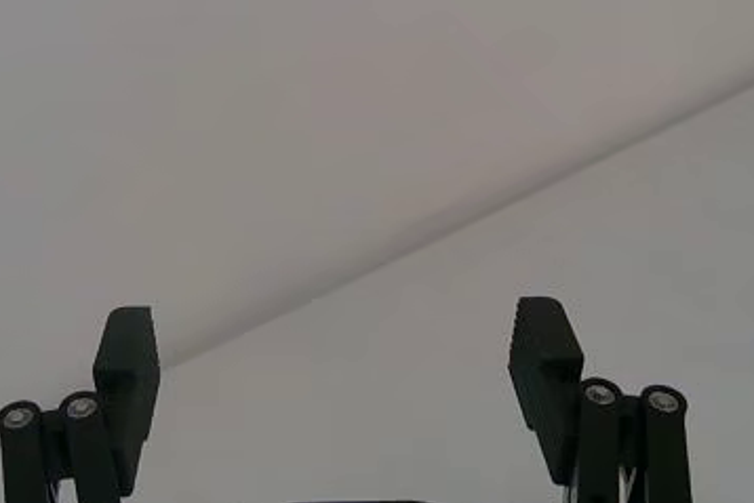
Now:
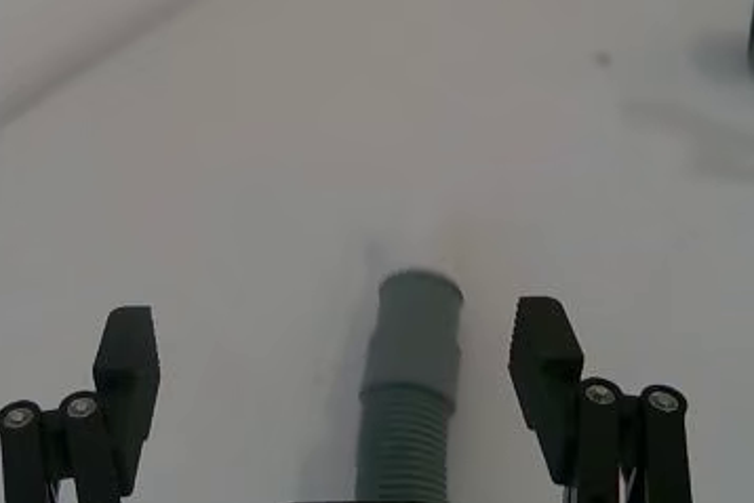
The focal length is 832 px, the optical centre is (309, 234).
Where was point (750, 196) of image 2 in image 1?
out of view
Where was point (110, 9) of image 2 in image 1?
[302, 275]
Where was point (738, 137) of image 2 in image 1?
out of view
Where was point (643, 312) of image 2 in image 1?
out of view
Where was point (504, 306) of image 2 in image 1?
out of view
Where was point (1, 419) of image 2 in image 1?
on the gripper
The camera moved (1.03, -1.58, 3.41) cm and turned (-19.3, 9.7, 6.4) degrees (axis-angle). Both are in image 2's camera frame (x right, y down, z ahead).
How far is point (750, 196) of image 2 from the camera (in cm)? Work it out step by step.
In image 1: out of view, so can't triangulate
Depth ≈ 27.0 cm
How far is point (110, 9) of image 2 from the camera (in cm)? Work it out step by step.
In image 1: (302, 275)
Lens distortion: small
Corrected for the turn = (302, 275) rotated by (19.3, -9.7, -6.4) degrees = (144, -5)
Parallax in x = 144 - 110 = 34 px
Pixels from centre = 144 - 309 = -165 px
Depth = (focal length * move right - pixels from centre * move ahead) / parallax = (832 * 1.03 - (-165) * 3.41) / 34 = (856.96 - (-562.65)) / 34 = 1419.61 / 34 = 41.8 cm
